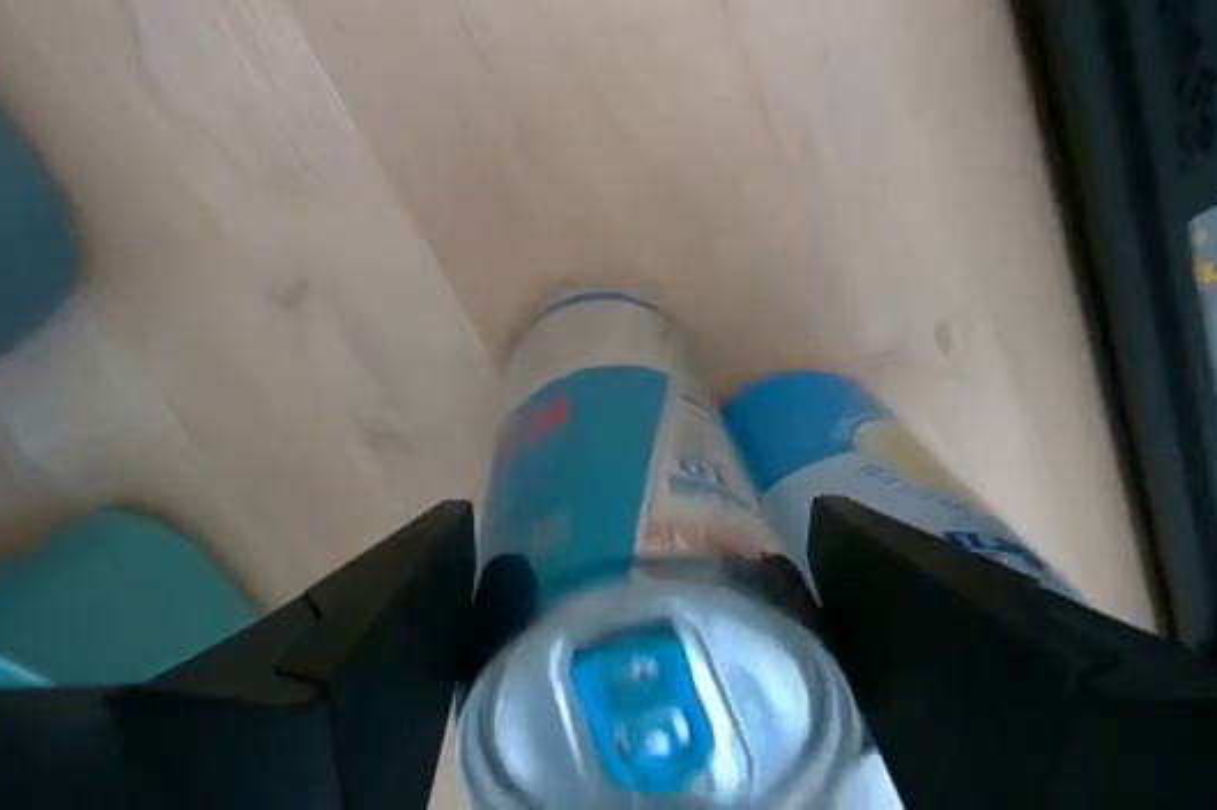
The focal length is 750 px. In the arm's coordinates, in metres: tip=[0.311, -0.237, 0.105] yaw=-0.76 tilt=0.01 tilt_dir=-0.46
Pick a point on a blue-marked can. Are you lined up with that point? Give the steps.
Blue-marked can: at (622, 555)
Going straight down, the gripper lands at: (640, 528)
Gap right in the picture ≈ -0.005 m
Gap up in the picture ≈ 0.006 m (as if seen from straight overhead; perspective puts the point's pixel below the landing spot)
Picture right, in the arm's axes = (cos(yaw), sin(yaw)) = (cos(-0.76), sin(-0.76)) = (0.725, -0.689)
Picture up, in the arm's axes = (-sin(yaw), cos(yaw)) = (0.689, 0.725)
Move = gap right × picture right + gap up × picture up = -0.005 × (0.725, -0.689) + 0.006 × (0.689, 0.725) = (0.001, 0.008) m
Target = tip + move = (0.311, -0.237) + (0.001, 0.008) = (0.312, -0.229) m
Length of the move = √(0.001² + 0.008²) = 0.008 m
Lined up (within 0.02 m)? 0.008 < 0.02, so yes
